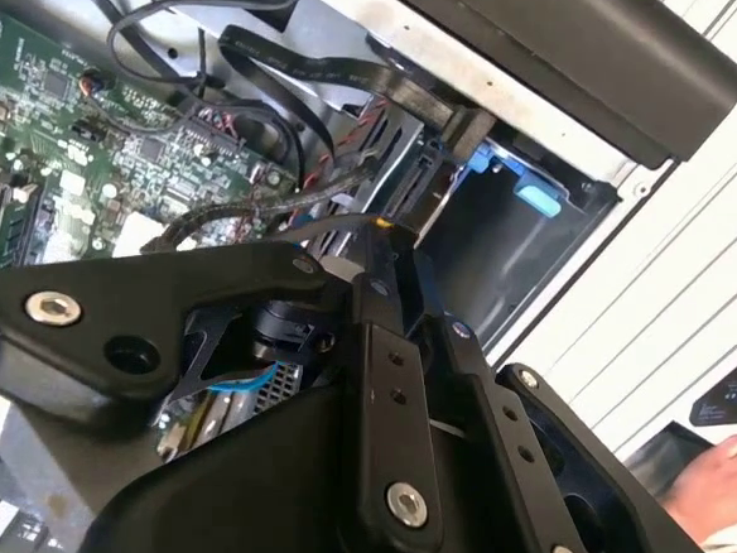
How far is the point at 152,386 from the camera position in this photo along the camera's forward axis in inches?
2.71

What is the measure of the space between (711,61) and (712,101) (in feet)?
0.038

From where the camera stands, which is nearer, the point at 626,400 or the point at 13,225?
the point at 13,225

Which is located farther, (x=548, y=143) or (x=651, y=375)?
(x=651, y=375)

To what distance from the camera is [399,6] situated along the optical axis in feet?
0.441

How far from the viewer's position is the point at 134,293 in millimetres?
81

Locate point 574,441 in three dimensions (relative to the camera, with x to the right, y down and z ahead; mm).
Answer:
(44, 35, 105)

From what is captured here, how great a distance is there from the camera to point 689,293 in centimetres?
36.8

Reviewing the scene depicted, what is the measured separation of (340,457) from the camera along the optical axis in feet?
0.256

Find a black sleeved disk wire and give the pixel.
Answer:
(247, 210)

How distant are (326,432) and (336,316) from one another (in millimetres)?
36

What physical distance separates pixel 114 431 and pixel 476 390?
0.217 ft

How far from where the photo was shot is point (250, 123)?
29.8 cm

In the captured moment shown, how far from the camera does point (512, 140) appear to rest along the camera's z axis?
163 mm

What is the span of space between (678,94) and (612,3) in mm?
33

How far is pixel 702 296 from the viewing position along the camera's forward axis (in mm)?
369

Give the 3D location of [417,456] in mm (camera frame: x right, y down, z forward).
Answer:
(7, 28, 76)

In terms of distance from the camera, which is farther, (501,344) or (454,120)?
(501,344)
